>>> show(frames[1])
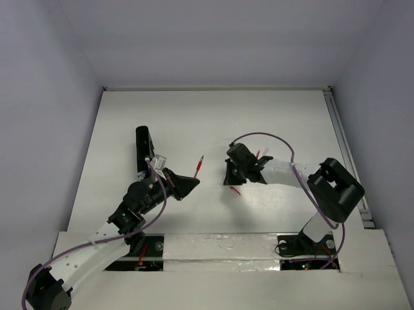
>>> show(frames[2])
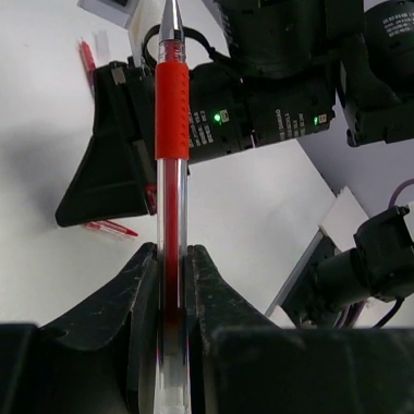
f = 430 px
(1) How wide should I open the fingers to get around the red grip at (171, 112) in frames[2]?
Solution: 1.0 centimetres
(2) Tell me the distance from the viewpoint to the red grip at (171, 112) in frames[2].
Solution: 12.7 centimetres
